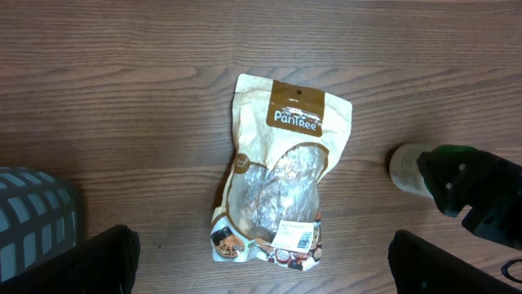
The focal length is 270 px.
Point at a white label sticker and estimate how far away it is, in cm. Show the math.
Position in the image: (294, 236)
Edge pixels: (290, 250), (294, 222)
Size in pixels = √((294 − 290)² + (250 − 222)²) = 28 px
True size ≈ 3.4 cm
Depth = focal length × true size / size in pixels = 270 × 3.4 / 28 = 32.8 cm
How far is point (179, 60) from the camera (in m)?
0.32
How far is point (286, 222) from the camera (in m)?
0.31
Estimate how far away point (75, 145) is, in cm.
30.8
